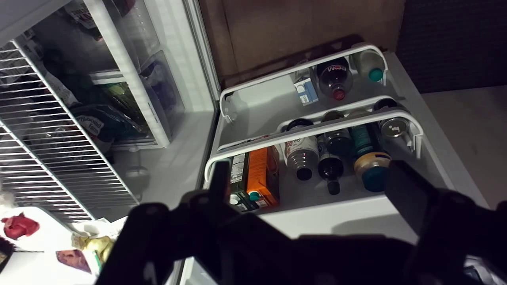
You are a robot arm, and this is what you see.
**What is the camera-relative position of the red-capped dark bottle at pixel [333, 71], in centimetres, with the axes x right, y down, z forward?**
(26.0, -23.7, 96.6)

